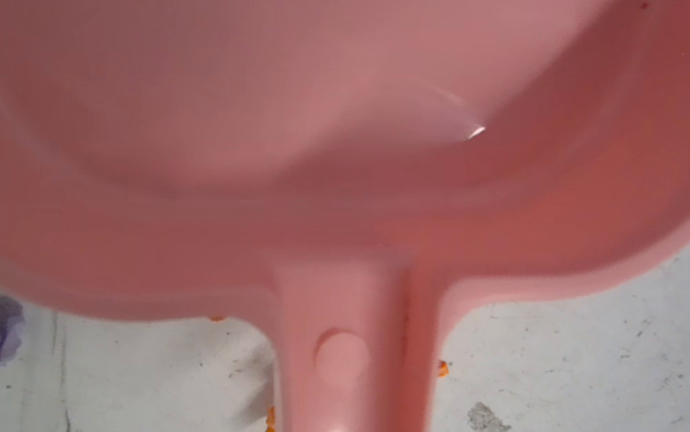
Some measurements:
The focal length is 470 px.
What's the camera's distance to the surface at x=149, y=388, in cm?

14.2 cm

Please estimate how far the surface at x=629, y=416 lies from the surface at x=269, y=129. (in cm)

15.4 cm

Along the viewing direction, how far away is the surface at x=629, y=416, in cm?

16.7 cm

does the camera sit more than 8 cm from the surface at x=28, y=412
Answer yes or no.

Yes

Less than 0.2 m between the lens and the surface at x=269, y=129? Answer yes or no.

Yes

